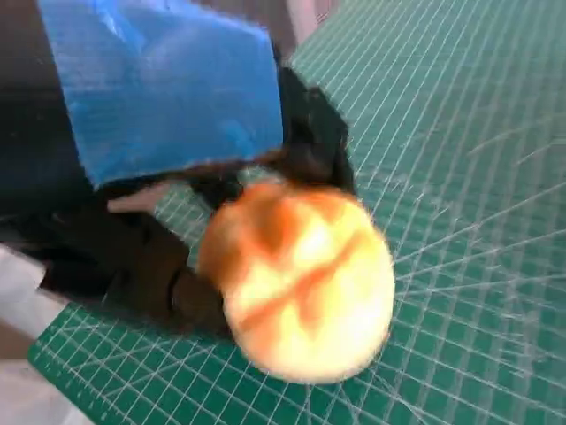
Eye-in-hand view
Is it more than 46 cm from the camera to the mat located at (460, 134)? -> No
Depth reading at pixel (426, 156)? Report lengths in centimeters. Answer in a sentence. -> That's 18.9 cm.
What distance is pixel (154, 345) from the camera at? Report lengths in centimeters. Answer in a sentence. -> That's 15.9 cm.
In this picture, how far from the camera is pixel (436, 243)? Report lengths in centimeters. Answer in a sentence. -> Its depth is about 15.6 cm.
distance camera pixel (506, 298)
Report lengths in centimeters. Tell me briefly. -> Somewhere near 13.3 cm.
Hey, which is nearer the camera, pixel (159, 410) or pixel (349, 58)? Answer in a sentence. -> Pixel (159, 410) is nearer the lens.
